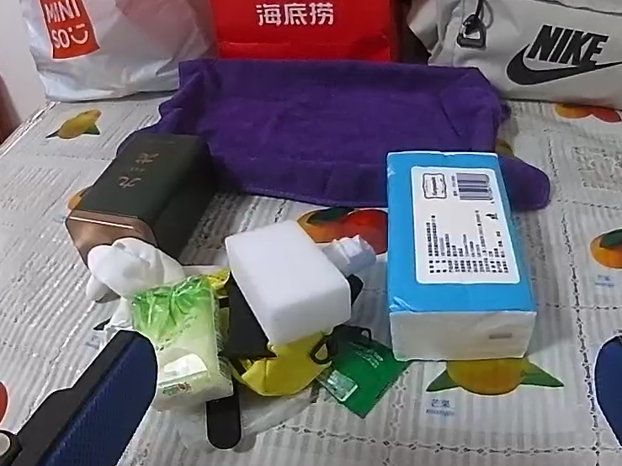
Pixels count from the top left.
If you push the blue box located at x=457, y=274 toward the centre of the photo, on which side of it are you, left or right? Format: JSON
Answer:
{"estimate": "right"}
If a printed copy of the photo were rotated by 180 degrees twice, where would the blue box located at x=457, y=274 be, left or right? Format: JSON
Answer:
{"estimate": "right"}
Suppose a gap were cut just big enough for the white Miniso bag located at x=111, y=27 to drop through. Could the blue box located at x=457, y=274 be dropped through it? Format: JSON
Answer:
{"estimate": "yes"}
If a camera's view just spans the blue box located at x=457, y=274, would the white Miniso bag located at x=111, y=27 at that same distance fit inside it too? Format: JSON
Answer:
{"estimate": "no"}
Does the left side of the frame lie nearer to the grey Nike bag located at x=592, y=27 than the right side does? Format: JSON
Answer:
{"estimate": "no"}
Would the test x < width / 2 evaluate to true for the grey Nike bag located at x=592, y=27? Format: JSON
Answer:
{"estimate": "no"}
